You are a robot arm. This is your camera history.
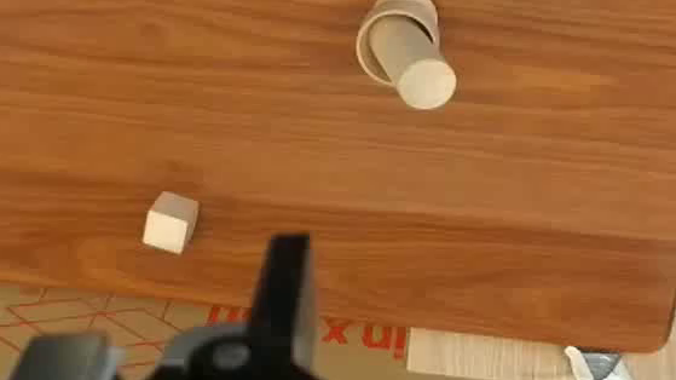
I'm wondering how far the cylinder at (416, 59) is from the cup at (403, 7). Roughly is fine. around 52 mm
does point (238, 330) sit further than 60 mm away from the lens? yes
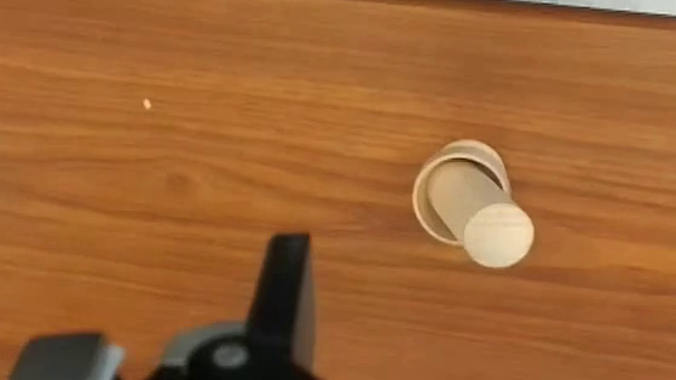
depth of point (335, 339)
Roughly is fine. around 531 mm
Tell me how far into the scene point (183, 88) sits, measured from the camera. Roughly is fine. around 523 mm
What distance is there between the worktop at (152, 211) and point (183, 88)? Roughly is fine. around 77 mm
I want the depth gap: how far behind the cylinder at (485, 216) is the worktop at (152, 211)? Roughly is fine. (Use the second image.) around 159 mm
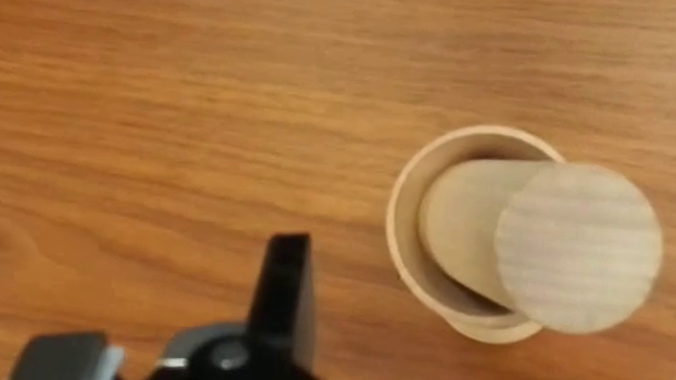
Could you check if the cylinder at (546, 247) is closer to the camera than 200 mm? yes
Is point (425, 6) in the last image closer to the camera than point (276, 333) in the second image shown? no
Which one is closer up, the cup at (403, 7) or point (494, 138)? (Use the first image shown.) the cup at (403, 7)
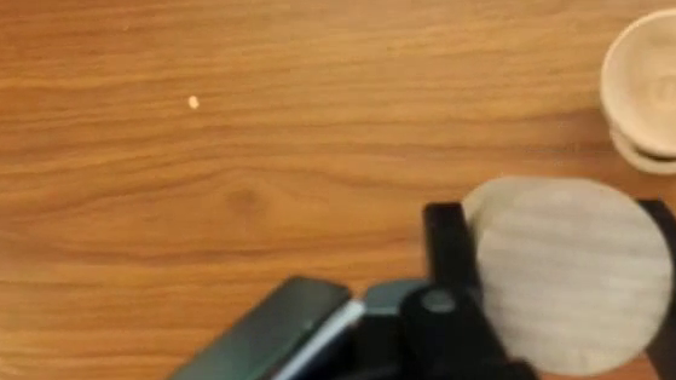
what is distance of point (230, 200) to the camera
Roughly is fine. around 387 mm
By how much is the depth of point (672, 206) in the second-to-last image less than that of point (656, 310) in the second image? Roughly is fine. 229 mm
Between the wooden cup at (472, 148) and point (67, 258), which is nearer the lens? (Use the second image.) the wooden cup at (472, 148)
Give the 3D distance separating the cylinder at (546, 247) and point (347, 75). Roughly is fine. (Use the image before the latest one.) around 156 mm
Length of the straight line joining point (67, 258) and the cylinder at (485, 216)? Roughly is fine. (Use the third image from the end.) around 292 mm
